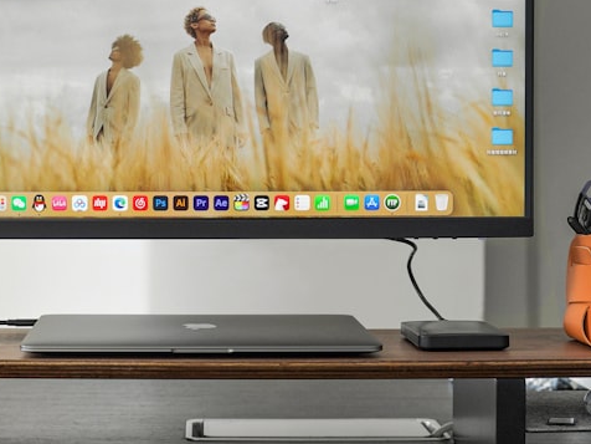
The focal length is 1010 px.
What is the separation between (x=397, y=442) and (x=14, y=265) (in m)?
1.17

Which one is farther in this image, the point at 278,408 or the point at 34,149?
the point at 278,408

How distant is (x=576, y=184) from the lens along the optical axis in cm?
216

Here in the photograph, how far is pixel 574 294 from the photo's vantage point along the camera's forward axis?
39.1 inches

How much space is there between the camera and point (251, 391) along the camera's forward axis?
124 centimetres

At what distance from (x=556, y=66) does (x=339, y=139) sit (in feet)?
4.27

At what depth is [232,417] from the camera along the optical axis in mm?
1104

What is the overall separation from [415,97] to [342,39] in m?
0.09

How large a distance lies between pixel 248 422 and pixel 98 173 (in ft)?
1.05

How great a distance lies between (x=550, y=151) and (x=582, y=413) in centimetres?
108

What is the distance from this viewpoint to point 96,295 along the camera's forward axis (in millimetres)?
2004

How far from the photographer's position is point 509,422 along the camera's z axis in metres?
0.91

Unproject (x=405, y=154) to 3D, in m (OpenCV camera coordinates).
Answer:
(0.10, -0.06, 0.97)

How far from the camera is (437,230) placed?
3.21ft

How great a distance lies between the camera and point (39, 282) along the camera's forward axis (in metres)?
2.00

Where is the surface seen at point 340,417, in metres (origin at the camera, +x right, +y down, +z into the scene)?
(0.05, 0.21, 1.12)

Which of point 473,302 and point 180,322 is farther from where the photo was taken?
point 473,302

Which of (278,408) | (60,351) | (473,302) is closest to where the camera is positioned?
(60,351)

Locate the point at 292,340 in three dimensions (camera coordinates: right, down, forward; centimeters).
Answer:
(0, 11, 93)

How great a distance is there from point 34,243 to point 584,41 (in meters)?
1.20

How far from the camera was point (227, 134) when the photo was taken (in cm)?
95

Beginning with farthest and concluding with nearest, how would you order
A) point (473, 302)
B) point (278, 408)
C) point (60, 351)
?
1. point (473, 302)
2. point (278, 408)
3. point (60, 351)

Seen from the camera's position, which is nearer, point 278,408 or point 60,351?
point 60,351
